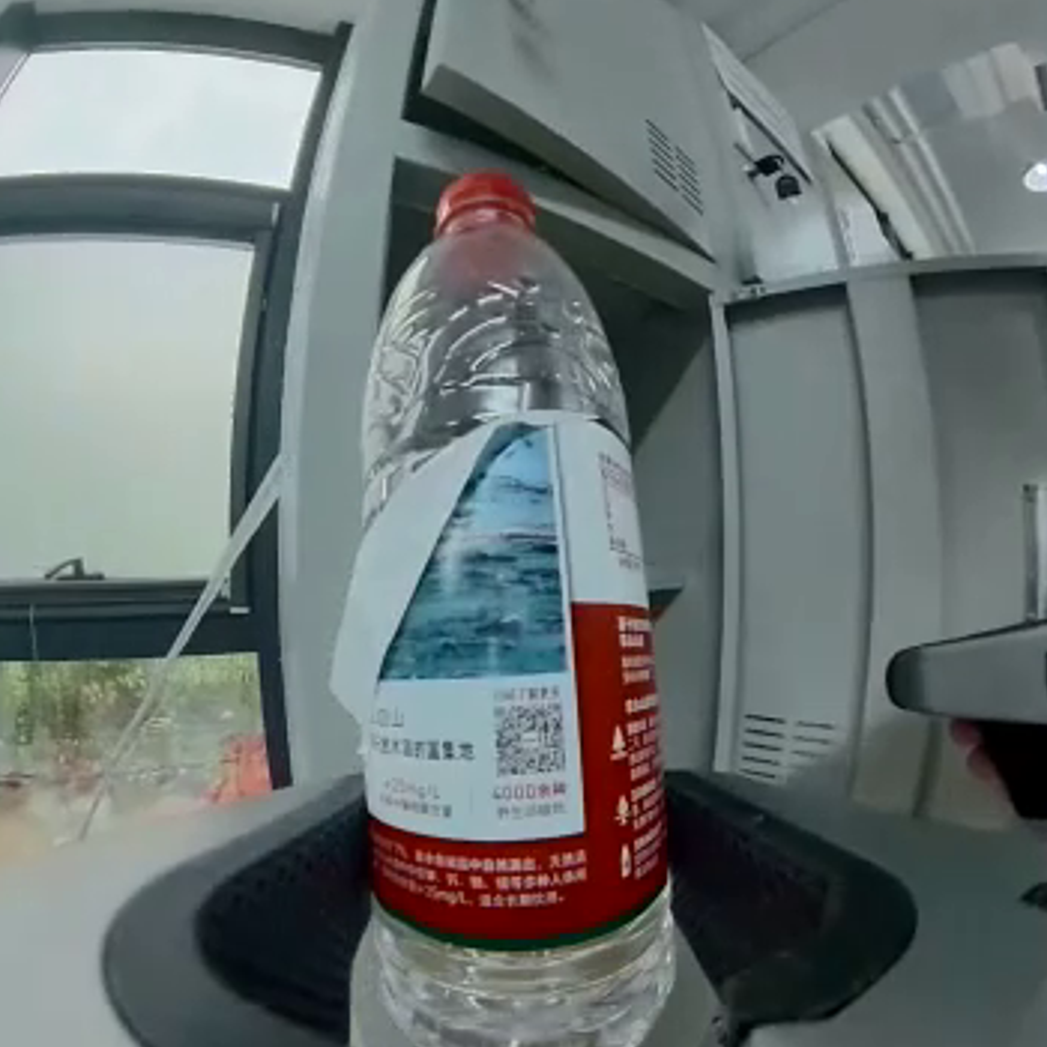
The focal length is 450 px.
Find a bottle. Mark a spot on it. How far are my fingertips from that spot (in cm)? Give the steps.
Where the fingertips would meet: at (544, 778), depth ~ 11.0 cm
Bottle: at (516, 779), depth ~ 8.4 cm
Forward = object depth - fingertip depth = 8.4 - 11.0 = -2.6 cm
Right of the fingertips ~ -0.7 cm
Down from the fingertips ~ -1.2 cm
Straight-line distance = sqrt(forward**2 + right**2 + down**2) = sqrt((-2.6)**2 + (-0.7)**2 + (-1.2)**2) = 2.9 cm
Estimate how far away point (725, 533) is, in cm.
30.7
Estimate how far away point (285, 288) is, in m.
0.75
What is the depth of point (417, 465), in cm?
10.1
